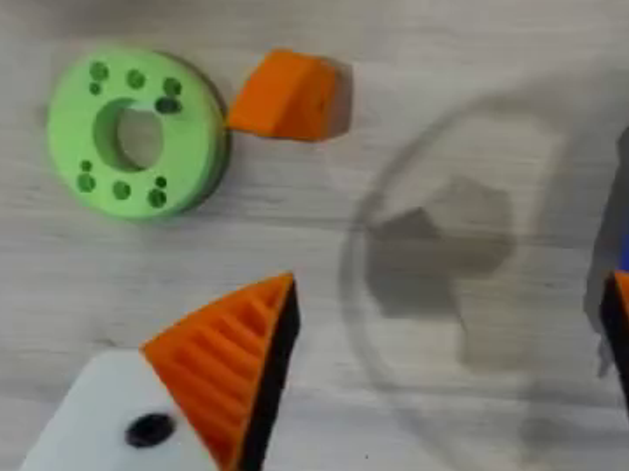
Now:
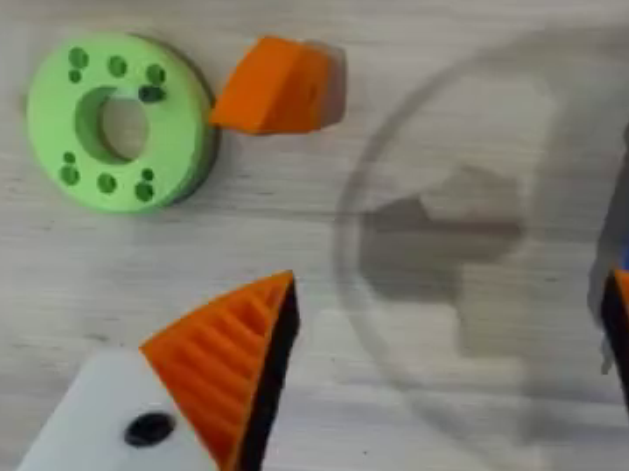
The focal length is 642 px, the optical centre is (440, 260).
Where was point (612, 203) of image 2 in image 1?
[606, 211]
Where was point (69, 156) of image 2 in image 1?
[86, 164]
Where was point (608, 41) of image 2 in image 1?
[601, 57]
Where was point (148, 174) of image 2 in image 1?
[161, 181]
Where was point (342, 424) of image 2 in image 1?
[344, 429]
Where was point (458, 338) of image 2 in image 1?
[458, 343]
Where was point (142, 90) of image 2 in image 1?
[159, 102]
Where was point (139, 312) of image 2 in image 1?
[148, 317]
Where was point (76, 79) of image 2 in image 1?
[96, 91]
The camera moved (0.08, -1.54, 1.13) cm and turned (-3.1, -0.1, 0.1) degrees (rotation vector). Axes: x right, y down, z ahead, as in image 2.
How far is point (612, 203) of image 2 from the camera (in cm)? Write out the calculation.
In image 1: (606, 211)
Lens distortion: small
Without the rotation = (606, 211) rotated by (3.1, 0.1, -0.1) degrees = (608, 176)
Parallax in y = 176 - 203 = -27 px
Pixels from centre = 176 - 260 = -84 px
Depth = (focal length · move down - pixels from centre · move ahead) / parallax = (642 · (-1.54) - (-84) · 1.13) / (-27) = (-988.68 - (-94.92)) / (-27) = -893.76 / (-27) = 33.1 cm
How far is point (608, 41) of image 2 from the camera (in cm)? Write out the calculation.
In image 1: (601, 57)
Lens distortion: small
Without the rotation = (601, 57) rotated by (3.1, 0.1, -0.1) degrees = (605, 18)
Parallax in y = 18 - 41 = -23 px
Pixels from centre = 18 - 260 = -242 px
Depth = (focal length · move down - pixels from centre · move ahead) / parallax = (642 · (-1.54) - (-242) · 1.13) / (-23) = (-988.68 - (-273.46)) / (-23) = -715.22 / (-23) = 31.1 cm
